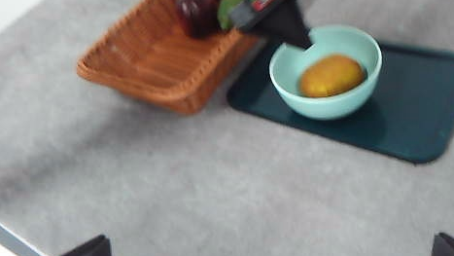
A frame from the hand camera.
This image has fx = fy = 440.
Which way should the gripper move sideways to back away from the golden fruit, right or left, from the camera's view?
Left.
If the gripper shifted slightly right, as seen from its camera, would its distance to the golden fruit become smaller or larger?
Smaller.
